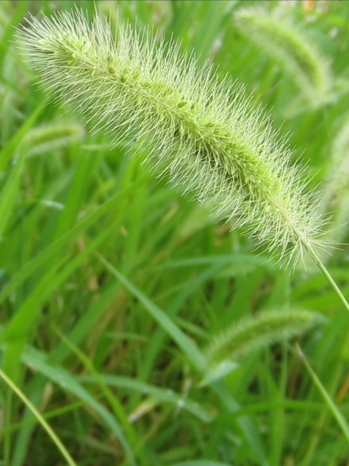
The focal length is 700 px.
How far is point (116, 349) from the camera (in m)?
0.337
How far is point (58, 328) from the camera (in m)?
0.306
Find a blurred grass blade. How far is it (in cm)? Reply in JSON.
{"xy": [154, 394], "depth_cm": 26.9}
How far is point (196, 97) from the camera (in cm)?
19.6
